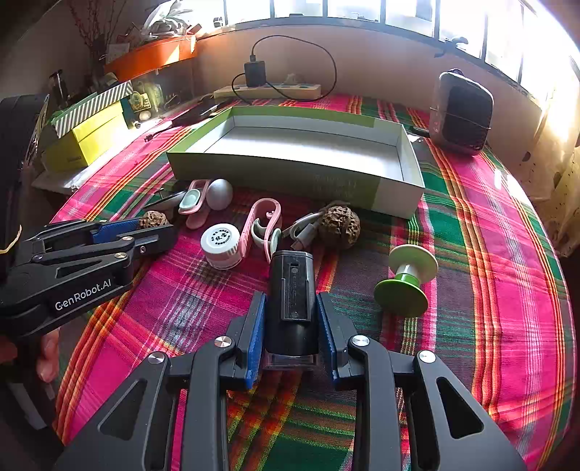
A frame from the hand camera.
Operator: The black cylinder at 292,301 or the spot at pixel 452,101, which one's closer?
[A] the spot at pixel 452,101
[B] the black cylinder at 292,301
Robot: B
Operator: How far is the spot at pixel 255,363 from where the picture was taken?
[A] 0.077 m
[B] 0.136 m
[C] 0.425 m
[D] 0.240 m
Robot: A
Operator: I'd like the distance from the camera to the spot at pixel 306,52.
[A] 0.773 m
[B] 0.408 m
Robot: B
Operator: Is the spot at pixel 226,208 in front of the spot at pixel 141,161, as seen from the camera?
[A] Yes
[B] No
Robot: A
